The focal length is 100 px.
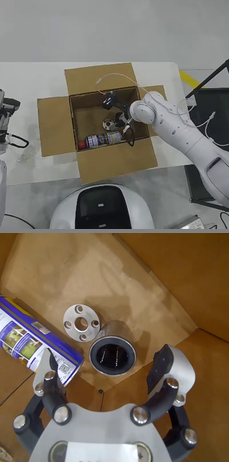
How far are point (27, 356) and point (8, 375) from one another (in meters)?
0.04

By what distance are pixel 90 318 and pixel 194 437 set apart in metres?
0.15

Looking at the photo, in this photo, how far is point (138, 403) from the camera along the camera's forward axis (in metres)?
0.16

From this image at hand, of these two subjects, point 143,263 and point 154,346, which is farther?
point 154,346

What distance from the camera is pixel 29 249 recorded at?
118 mm

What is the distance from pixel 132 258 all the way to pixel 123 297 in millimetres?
47

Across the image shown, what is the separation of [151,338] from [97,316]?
0.09 meters

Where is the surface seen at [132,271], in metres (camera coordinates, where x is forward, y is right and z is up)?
(0.130, 0.022, 0.098)

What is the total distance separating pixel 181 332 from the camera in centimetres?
16.4

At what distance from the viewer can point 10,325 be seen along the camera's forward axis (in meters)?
0.12

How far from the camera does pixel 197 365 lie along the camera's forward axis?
129 millimetres

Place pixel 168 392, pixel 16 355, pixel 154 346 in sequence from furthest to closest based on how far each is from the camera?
1. pixel 154 346
2. pixel 16 355
3. pixel 168 392

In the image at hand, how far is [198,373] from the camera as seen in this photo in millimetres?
122

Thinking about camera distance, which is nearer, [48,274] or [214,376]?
[214,376]

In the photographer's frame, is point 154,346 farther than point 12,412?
Yes

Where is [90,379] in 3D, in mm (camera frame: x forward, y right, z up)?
(217, -51, -67)

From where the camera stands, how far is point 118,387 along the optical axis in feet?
0.69

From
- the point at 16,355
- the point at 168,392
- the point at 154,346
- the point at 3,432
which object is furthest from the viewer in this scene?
the point at 154,346

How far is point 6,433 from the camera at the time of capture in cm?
9.3

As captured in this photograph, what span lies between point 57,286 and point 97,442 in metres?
0.18

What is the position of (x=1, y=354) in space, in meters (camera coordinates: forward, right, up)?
(0.136, -0.171, -0.011)

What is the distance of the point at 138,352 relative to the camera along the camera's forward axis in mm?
184

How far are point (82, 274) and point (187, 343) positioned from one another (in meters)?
0.18
